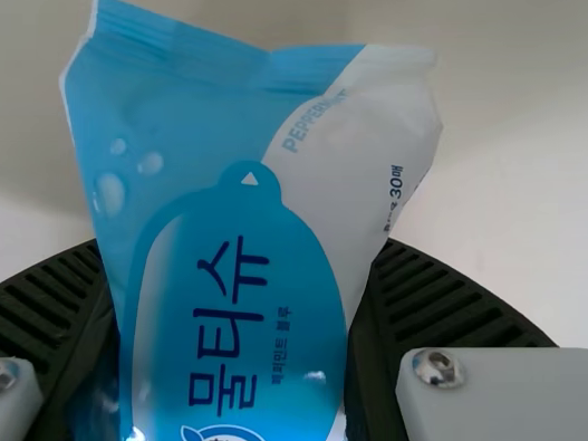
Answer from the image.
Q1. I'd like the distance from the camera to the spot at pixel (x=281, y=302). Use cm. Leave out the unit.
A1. 8.8

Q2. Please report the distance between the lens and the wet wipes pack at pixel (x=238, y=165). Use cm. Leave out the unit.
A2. 8.4

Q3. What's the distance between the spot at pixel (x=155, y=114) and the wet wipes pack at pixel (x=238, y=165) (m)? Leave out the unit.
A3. 0.019

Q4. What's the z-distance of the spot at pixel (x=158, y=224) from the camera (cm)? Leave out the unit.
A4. 8.3

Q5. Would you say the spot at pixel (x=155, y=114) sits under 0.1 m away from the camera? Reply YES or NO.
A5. YES

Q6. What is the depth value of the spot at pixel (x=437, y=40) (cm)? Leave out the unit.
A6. 14.8

